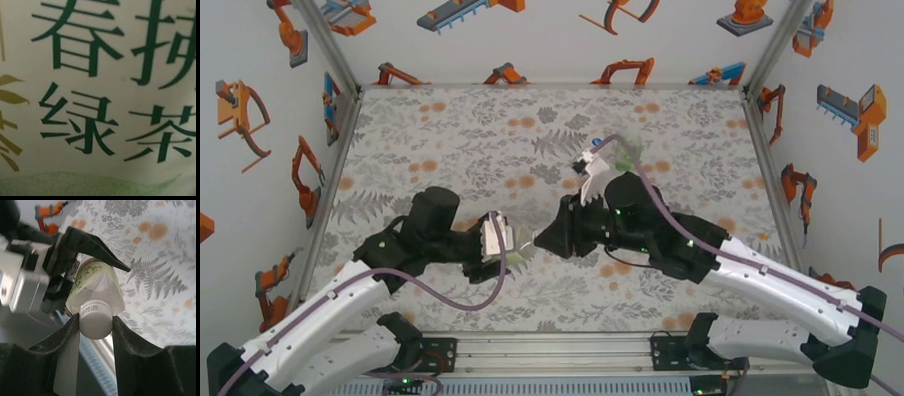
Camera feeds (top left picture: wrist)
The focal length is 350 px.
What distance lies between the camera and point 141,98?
0.054 m

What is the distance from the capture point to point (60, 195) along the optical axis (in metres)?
0.069

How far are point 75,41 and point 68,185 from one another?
30 mm

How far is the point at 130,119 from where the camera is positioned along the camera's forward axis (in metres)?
0.056

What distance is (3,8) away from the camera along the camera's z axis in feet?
0.160

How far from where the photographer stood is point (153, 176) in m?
0.065

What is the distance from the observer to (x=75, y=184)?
6.7 cm

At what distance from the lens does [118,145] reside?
60mm

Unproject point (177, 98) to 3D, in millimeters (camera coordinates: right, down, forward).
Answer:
(12, 0, 54)

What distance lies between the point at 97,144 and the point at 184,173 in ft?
0.061

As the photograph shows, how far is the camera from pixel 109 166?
63mm

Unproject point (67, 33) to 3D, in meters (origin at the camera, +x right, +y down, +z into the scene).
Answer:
(-0.004, -0.009, 0.048)

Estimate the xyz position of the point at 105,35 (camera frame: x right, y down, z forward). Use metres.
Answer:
(0.001, -0.009, 0.048)

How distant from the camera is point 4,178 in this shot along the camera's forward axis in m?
0.074

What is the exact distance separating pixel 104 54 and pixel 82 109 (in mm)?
11

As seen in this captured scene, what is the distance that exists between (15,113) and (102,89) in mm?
17

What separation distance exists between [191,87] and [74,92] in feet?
0.059
